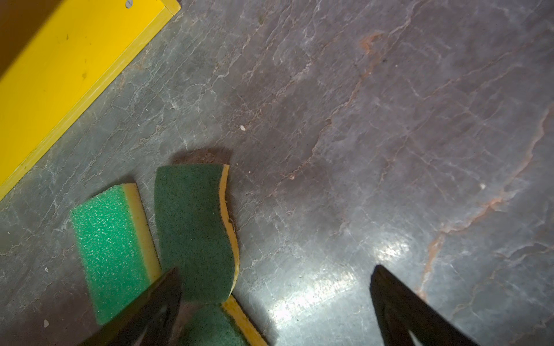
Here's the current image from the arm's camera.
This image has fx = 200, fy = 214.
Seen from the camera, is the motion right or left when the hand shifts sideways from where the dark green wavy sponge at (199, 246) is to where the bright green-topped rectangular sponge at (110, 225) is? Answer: left
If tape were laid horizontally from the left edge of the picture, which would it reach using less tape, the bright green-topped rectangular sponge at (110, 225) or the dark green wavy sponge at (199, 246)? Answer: the bright green-topped rectangular sponge
